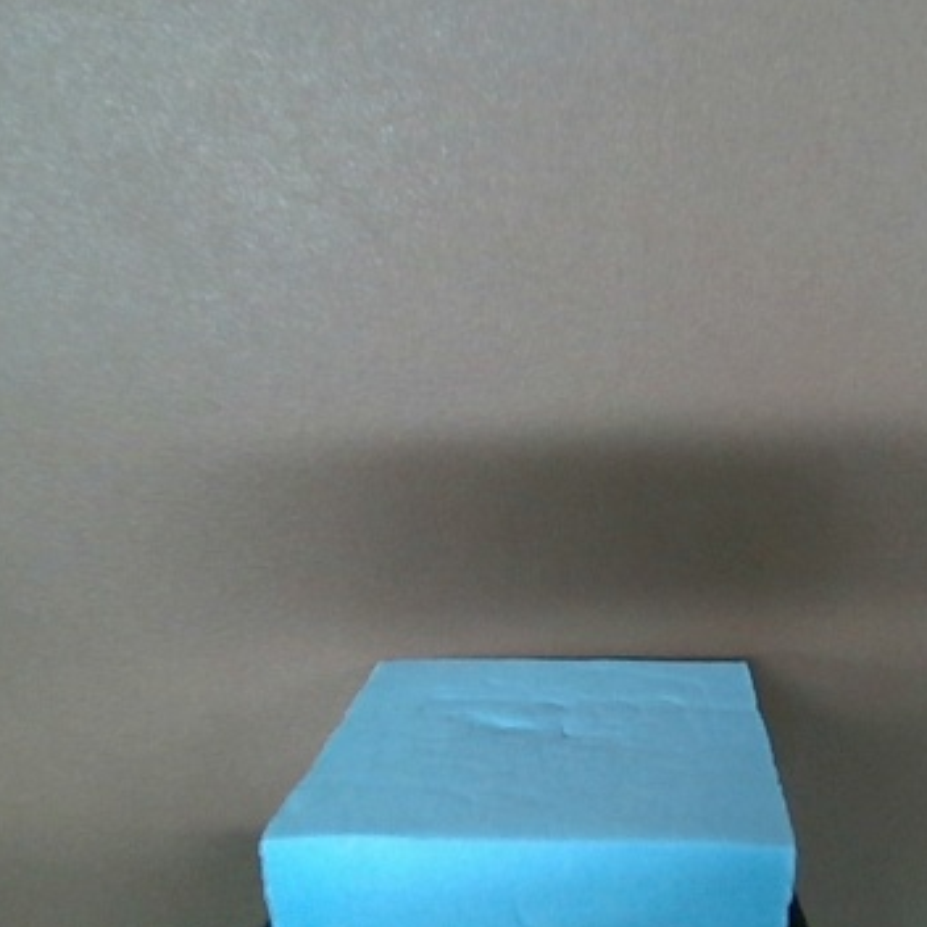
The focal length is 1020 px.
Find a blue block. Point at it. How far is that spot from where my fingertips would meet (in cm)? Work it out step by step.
Where the fingertips would meet: pixel (549, 897), depth ≈ 16.4 cm
Blue block: pixel (528, 867), depth ≈ 11.3 cm
Ahead = object depth - fingertip depth = 11.3 - 16.4 = -5.1 cm
Right of the fingertips ≈ 0.1 cm
Down from the fingertips ≈ -2.3 cm
Distance = √(ahead² + right² + down²) = √((-5.1)² + 0.1² + (-2.3)²) = 5.6 cm
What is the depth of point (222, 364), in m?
0.153
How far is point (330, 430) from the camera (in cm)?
15.6
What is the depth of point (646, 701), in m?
0.151
